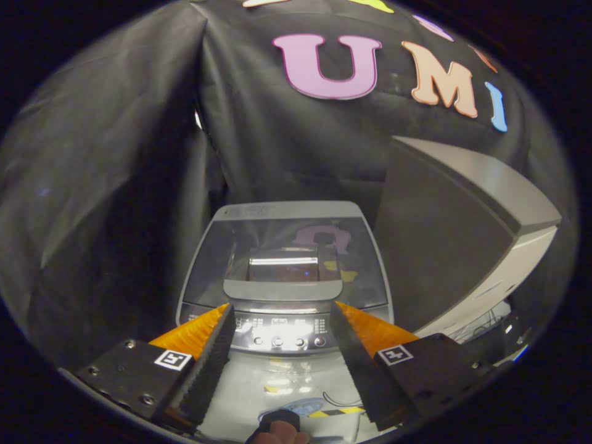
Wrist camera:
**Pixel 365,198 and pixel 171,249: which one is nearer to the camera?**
pixel 171,249

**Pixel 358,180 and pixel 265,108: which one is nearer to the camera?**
pixel 265,108

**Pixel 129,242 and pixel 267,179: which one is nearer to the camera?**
pixel 129,242

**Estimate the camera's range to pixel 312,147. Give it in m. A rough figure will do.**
0.42

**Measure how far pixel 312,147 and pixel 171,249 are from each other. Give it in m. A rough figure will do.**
0.41

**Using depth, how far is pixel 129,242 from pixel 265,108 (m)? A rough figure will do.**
0.42

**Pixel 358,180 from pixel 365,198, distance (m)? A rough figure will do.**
0.06

